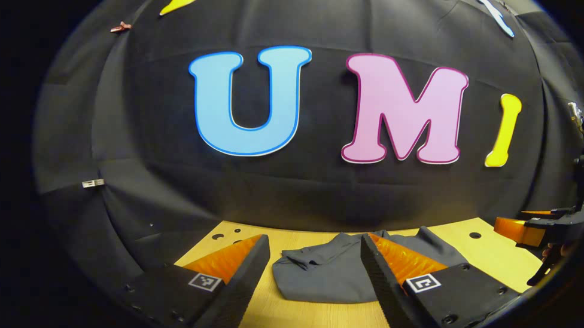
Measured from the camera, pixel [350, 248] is 50.3 cm away.
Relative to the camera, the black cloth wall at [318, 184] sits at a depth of 51.4 cm.
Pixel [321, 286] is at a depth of 37.0 cm.
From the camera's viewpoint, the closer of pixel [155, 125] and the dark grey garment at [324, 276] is the dark grey garment at [324, 276].
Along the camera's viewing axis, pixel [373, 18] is 30.9 cm out.
